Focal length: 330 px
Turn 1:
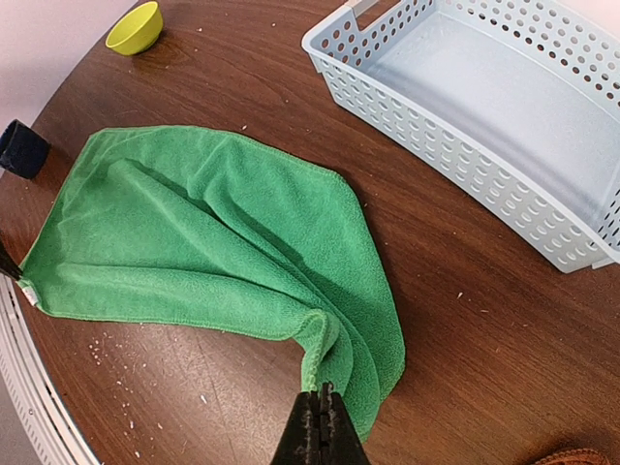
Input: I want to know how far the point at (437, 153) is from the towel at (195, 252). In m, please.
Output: Approx. 0.228 m.
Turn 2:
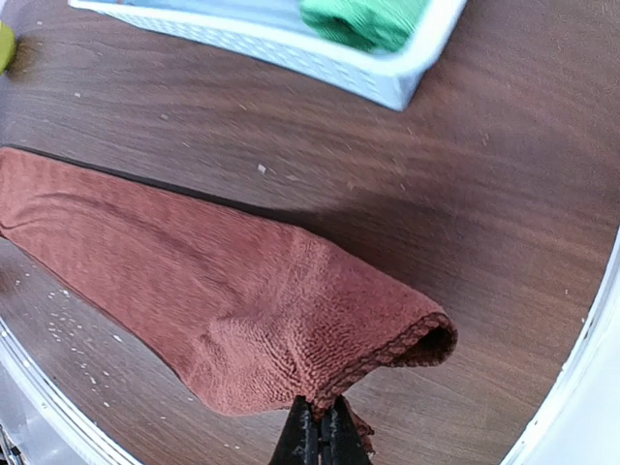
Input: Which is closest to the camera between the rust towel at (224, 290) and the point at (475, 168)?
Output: The point at (475, 168).
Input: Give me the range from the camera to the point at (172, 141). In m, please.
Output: Approx. 0.243 m.
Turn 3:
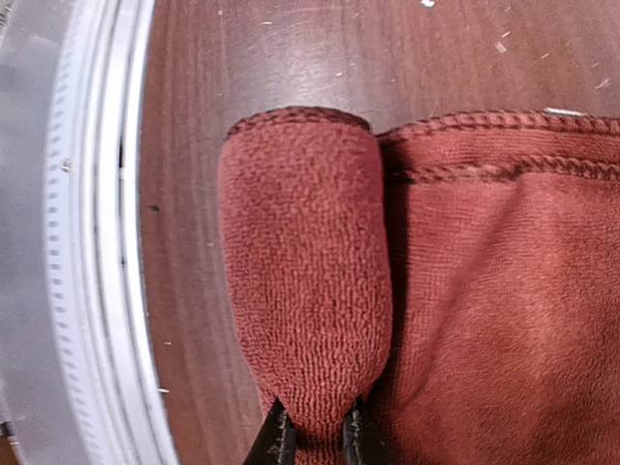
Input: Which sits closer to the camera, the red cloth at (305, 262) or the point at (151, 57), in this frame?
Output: The red cloth at (305, 262).
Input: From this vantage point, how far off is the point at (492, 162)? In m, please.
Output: Approx. 0.082 m.
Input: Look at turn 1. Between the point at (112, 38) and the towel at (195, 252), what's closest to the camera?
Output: The towel at (195, 252).
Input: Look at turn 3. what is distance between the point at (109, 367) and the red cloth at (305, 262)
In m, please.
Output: Approx. 0.186 m.
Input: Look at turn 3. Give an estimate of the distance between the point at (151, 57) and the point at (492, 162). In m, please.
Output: Approx. 0.183 m.
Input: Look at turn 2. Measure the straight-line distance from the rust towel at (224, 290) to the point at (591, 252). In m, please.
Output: Approx. 0.255 m.
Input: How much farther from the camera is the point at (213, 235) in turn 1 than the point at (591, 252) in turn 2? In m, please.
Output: 0.126 m.
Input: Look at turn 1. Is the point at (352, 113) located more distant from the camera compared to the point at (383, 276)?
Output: Yes.
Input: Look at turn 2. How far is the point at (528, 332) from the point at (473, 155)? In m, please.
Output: Approx. 0.121 m.
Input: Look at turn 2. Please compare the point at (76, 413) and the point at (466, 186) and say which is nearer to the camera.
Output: The point at (466, 186).
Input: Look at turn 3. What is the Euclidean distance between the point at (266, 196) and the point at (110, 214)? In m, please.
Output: Approx. 0.143 m.
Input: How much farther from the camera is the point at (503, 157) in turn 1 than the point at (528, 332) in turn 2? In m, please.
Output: 0.074 m.
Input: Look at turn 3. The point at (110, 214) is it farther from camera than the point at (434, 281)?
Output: Yes.
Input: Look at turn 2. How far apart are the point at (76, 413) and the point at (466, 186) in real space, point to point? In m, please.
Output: Approx. 0.549 m.
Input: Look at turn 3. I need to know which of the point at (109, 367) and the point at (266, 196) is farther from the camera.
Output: The point at (109, 367).
